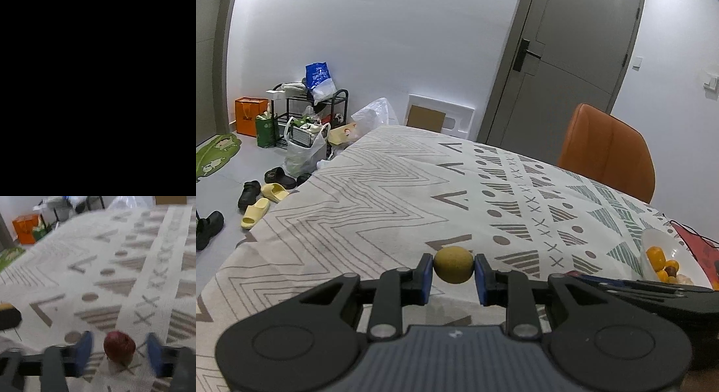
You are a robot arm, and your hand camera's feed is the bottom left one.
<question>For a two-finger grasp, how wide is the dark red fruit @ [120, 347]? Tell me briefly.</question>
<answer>Close to 2.4 cm.</answer>
